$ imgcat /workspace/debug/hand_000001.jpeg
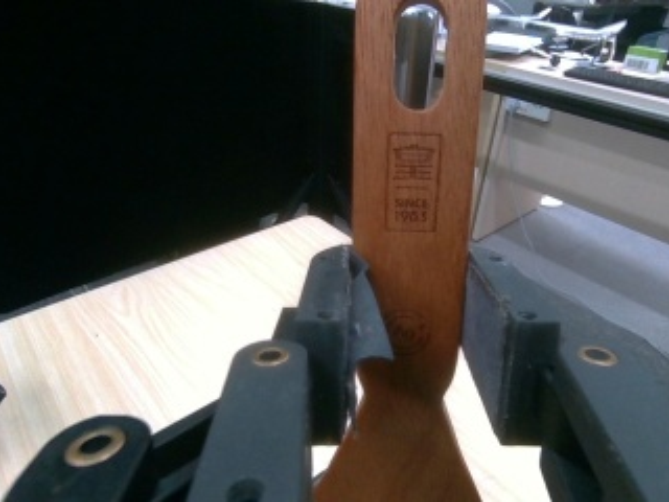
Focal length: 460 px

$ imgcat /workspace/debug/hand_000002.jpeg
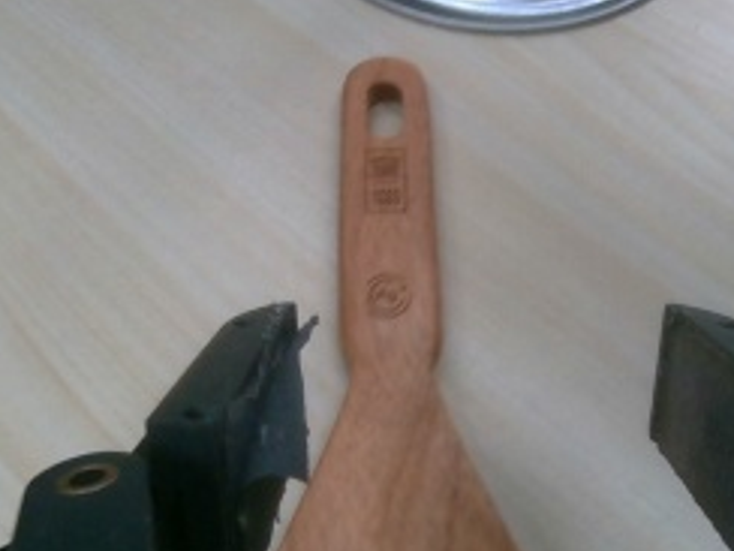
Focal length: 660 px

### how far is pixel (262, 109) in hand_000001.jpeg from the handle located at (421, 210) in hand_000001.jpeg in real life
Approx. 110.9 centimetres

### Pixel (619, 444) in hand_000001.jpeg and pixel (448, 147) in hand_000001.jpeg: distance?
Approx. 5.6 centimetres

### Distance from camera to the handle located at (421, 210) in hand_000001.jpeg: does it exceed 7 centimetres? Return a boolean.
True

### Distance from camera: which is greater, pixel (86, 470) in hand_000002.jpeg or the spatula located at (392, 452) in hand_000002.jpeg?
The spatula located at (392, 452) in hand_000002.jpeg

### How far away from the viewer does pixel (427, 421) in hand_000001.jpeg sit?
Approx. 9.3 centimetres

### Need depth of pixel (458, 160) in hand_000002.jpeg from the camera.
Approx. 18.3 centimetres

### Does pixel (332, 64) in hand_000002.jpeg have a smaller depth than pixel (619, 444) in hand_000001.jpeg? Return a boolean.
False

